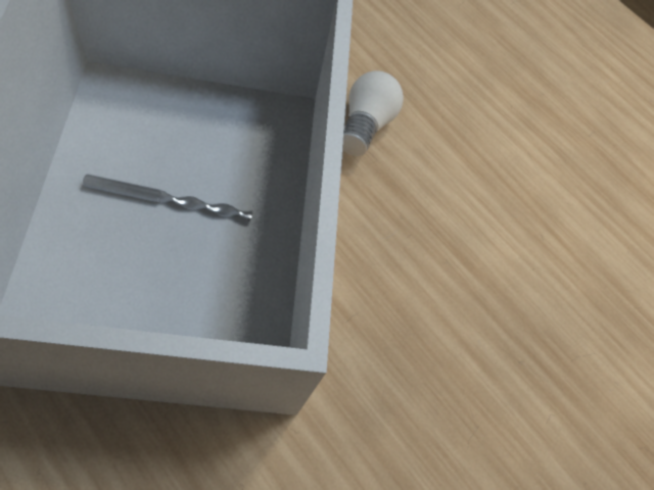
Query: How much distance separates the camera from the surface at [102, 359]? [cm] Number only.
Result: 14.1
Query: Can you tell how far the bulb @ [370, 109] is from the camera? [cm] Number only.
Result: 23.6
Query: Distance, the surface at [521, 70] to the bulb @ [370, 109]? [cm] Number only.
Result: 10.5
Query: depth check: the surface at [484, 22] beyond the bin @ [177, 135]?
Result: Yes.
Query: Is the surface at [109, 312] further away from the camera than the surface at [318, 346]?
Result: Yes.
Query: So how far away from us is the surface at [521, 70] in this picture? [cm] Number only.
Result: 29.0
